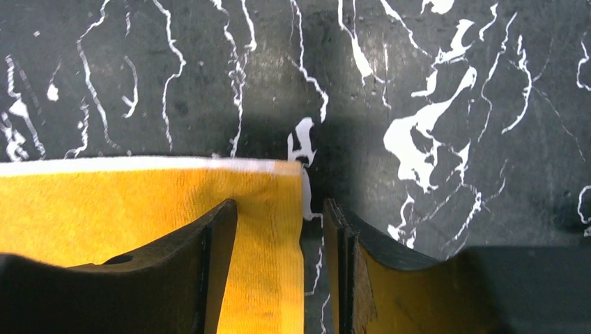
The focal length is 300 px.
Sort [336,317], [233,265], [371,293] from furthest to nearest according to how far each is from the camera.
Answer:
[233,265] → [336,317] → [371,293]

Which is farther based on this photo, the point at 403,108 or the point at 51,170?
the point at 51,170

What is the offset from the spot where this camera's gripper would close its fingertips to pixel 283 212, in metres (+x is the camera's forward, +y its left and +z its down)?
(0.006, -0.002, 0.005)

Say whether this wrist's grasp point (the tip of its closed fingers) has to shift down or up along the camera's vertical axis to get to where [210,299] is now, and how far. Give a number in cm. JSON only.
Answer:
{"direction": "down", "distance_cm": 2.6}

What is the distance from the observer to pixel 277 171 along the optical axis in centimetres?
14.9

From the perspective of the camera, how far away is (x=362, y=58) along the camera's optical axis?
0.426ft

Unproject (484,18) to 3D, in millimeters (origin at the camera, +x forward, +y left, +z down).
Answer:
(122, -77, -62)

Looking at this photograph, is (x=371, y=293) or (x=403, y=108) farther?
(x=403, y=108)

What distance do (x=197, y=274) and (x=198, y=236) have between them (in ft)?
0.04

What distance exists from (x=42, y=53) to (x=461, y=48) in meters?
0.19

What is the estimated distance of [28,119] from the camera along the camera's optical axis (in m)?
0.15

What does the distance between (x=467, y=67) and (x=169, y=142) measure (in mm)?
141

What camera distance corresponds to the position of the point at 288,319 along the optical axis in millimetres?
177

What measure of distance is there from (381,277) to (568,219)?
0.14 meters

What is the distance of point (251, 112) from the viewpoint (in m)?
0.14

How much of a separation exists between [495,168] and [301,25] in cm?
11.1

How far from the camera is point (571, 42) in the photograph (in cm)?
12.3

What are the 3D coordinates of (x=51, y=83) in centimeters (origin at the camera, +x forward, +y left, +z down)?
(14.2, 11.6, -4.1)

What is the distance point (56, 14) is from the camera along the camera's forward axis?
13.2cm

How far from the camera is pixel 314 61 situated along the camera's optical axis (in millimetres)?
131

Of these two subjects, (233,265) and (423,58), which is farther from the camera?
(233,265)

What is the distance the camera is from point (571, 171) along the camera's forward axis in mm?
140

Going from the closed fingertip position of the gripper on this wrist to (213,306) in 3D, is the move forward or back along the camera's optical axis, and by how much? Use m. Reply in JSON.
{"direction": "back", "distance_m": 0.044}

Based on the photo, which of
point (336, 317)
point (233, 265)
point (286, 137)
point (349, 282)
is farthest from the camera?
point (233, 265)

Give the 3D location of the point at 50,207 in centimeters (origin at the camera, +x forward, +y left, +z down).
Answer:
(16.1, 13.2, 2.0)

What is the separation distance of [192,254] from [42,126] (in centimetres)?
12.7

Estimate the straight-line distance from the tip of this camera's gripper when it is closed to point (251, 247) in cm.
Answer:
3.1
